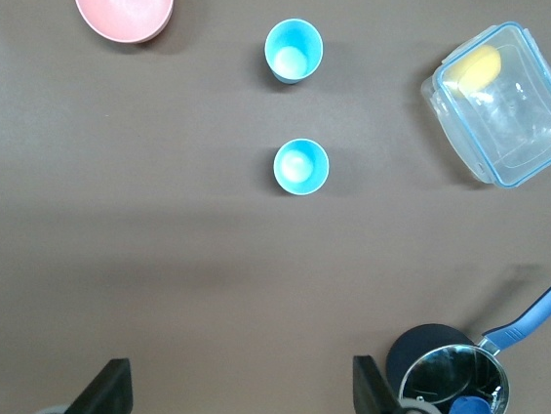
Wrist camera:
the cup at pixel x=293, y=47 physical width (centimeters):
8.3
